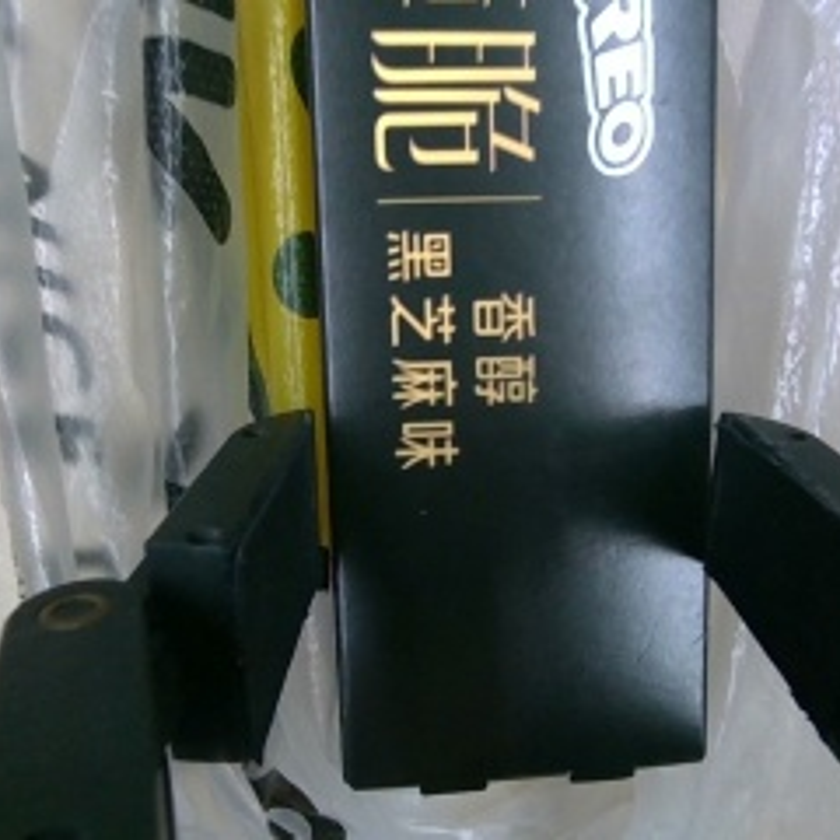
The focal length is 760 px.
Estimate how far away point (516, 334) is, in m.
0.086
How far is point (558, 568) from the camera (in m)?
0.091
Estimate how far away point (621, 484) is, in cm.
9.0
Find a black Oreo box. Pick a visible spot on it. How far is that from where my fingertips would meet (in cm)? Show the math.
Where the fingertips would meet: pixel (510, 463), depth ≈ 11.2 cm
Black Oreo box: pixel (516, 113), depth ≈ 8.2 cm
Forward = object depth - fingertip depth = 8.2 - 11.2 = -3.0 cm
Right of the fingertips ≈ -0.2 cm
Down from the fingertips ≈ -4.0 cm
Straight-line distance = sqrt(forward^2 + right^2 + down^2) = sqrt((-3.0)^2 + (-0.2)^2 + (-4.0)^2) = 5.0 cm
